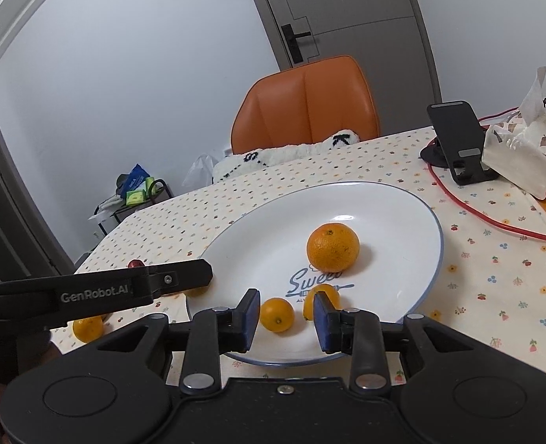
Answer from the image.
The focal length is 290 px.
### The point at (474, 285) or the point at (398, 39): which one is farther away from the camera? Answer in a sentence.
Out of the point at (474, 285) and the point at (398, 39), the one further from the camera is the point at (398, 39).

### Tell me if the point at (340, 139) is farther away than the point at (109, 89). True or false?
False

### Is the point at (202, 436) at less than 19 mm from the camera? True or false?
False

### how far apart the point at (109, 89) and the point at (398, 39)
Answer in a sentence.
Measured point to point, the point at (109, 89) and the point at (398, 39) are 1856 mm apart.

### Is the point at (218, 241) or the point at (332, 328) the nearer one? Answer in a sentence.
Between the point at (332, 328) and the point at (218, 241), the nearer to the camera turns out to be the point at (332, 328).

